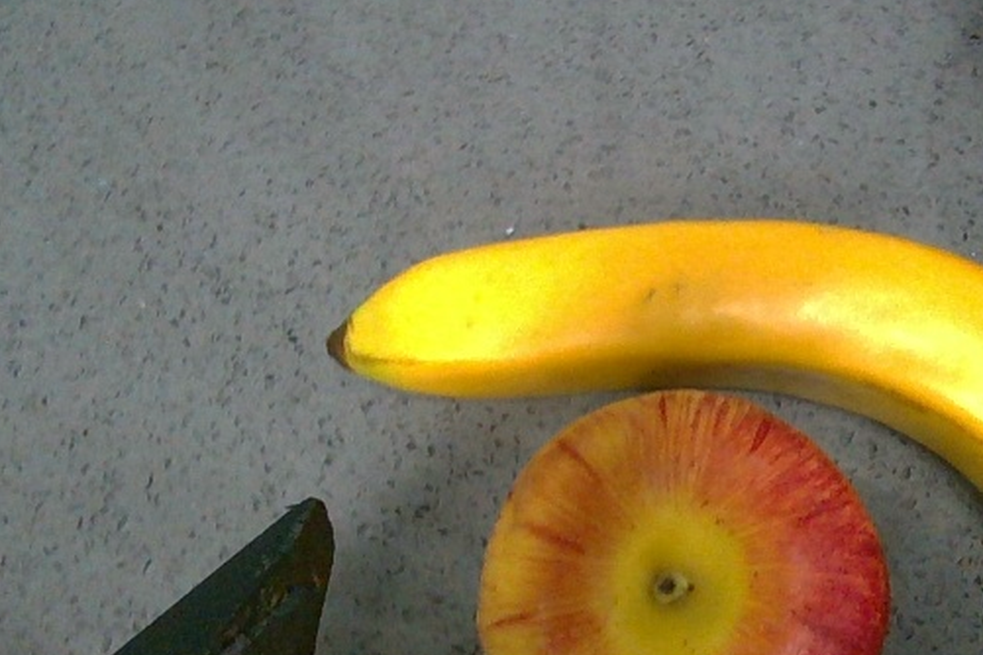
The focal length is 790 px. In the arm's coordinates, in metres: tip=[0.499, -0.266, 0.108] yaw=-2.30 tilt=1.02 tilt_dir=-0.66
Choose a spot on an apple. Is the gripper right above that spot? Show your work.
Apple: at (685, 601)
Where the gripper would land: (645, 540)
Gap right in the picture: about 0.005 m
Gap up in the picture: about -0.009 m
Picture right, in the arm's axes = (cos(yaw), sin(yaw)) = (cos(-2.30), sin(-2.30)) = (-0.666, -0.746)
Picture up, in the arm's axes = (-sin(yaw), cos(yaw)) = (0.746, -0.666)
Move = gap right * picture right + gap up * picture up = 0.005 * (-0.666, -0.746) + (-0.009) * (0.746, -0.666) = (-0.010, 0.002) m
Goal = tip + move = (0.499, -0.266) + (-0.010, 0.002) = (0.489, -0.264) m
Length of the move = sqrt((-0.010)^2 + 0.002^2) = 0.010 m
Lined up (within 0.02 m)? 0.010 < 0.02, so yes
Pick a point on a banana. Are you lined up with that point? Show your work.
Banana: at (774, 326)
Where the gripper would land: (645, 540)
Gap right in the picture: about 0.027 m
Gap up in the picture: about 0.049 m
Picture right, in the arm's axes = (cos(yaw), sin(yaw)) = (cos(-2.30), sin(-2.30)) = (-0.666, -0.746)
Picture up, in the arm's axes = (-sin(yaw), cos(yaw)) = (0.746, -0.666)
Move = gap right * picture right + gap up * picture up = 0.027 * (-0.666, -0.746) + 0.049 * (0.746, -0.666) = (0.019, -0.053) m
Goal = tip + move = (0.499, -0.266) + (0.019, -0.053) = (0.518, -0.319) m
Length of the move = sqrt(0.019^2 + (-0.053)^2) = 0.056 m
Lined up (within 0.02 m)? 0.056 >= 0.02, so no
